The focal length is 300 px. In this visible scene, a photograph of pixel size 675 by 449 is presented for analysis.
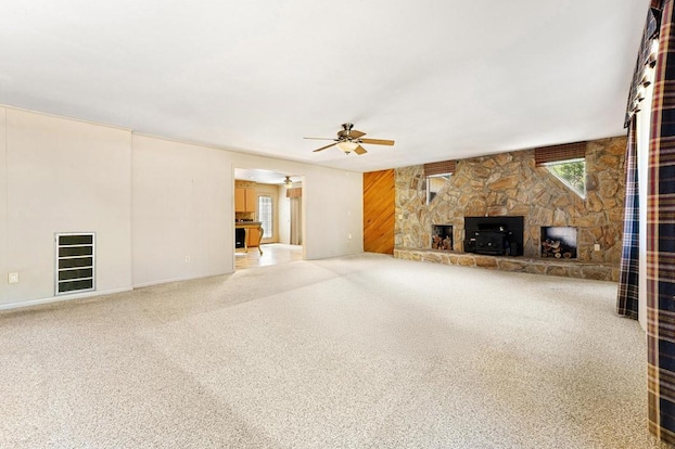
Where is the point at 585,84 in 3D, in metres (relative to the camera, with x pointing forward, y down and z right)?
(2.95, -1.39, 2.45)

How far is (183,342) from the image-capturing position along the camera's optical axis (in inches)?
101

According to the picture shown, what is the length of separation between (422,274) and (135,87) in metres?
4.93

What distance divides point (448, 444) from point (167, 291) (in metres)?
4.18

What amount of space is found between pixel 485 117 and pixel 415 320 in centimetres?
279

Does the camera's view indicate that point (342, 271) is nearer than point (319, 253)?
Yes

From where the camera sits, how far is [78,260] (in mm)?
3984

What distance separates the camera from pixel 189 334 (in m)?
2.71

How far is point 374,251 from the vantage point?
850 centimetres

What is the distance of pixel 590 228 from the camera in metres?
5.33

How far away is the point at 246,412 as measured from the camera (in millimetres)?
1644

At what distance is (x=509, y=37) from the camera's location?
2.19 meters

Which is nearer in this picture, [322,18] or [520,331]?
[322,18]

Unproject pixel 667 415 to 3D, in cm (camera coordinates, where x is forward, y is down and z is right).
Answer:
(131, 85, 146)

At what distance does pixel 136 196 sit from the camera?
453 centimetres

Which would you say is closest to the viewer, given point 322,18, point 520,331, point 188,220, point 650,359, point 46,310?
point 650,359

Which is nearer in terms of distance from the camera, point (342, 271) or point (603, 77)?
point (603, 77)

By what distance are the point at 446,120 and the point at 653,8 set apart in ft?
7.96

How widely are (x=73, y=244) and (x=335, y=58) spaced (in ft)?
13.6

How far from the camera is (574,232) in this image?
5620mm

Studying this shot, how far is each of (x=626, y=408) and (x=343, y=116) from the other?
3.50 m

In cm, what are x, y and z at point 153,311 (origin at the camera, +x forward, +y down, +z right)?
(339, 100, -211)

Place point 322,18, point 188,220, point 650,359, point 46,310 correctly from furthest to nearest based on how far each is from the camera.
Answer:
point 188,220 > point 46,310 > point 322,18 > point 650,359
